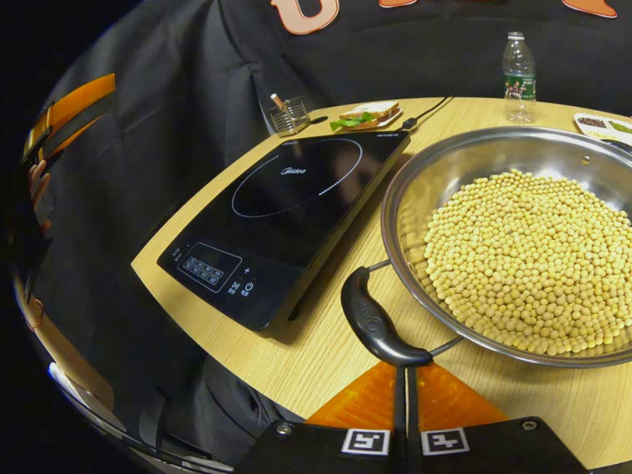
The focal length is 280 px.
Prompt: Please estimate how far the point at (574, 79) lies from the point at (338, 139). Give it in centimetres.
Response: 67.1 cm

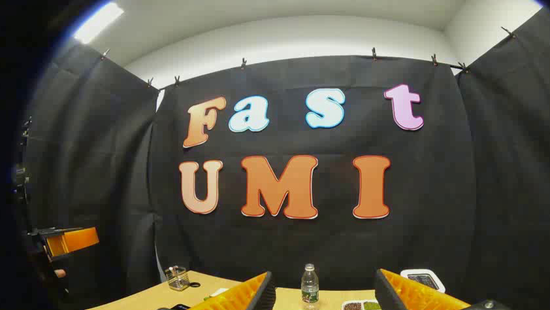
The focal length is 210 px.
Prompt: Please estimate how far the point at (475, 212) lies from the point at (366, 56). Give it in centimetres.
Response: 114.6 cm

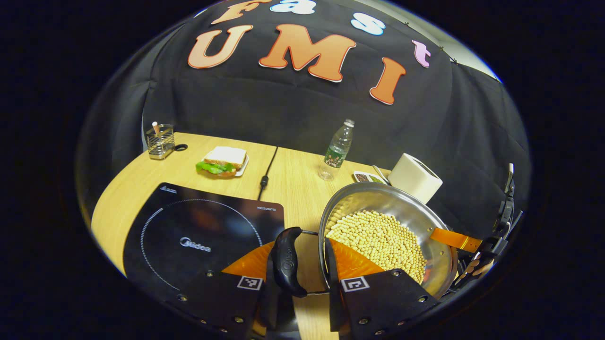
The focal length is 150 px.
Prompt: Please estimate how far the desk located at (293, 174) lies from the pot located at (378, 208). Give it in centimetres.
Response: 29.0 cm

